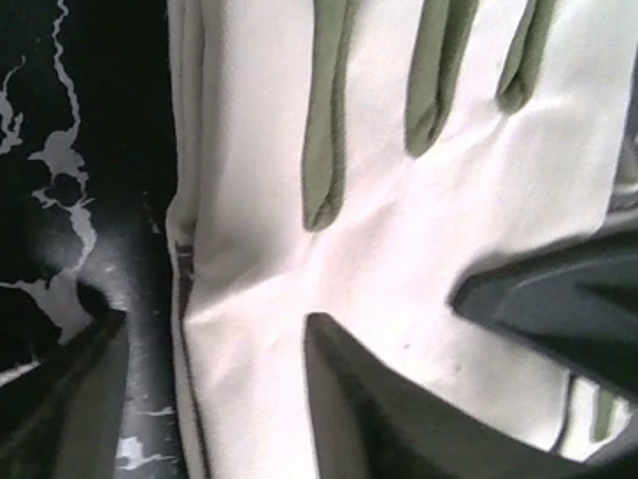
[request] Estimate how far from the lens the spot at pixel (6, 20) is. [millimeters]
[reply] 107 mm
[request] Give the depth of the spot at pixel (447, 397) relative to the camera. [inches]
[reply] 9.4 in
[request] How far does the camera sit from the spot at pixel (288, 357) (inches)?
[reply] 6.8 in
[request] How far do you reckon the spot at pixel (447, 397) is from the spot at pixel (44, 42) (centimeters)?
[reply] 17.8 cm
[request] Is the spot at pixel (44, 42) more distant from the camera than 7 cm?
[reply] Yep
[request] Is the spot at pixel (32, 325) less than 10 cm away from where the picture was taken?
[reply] Nope
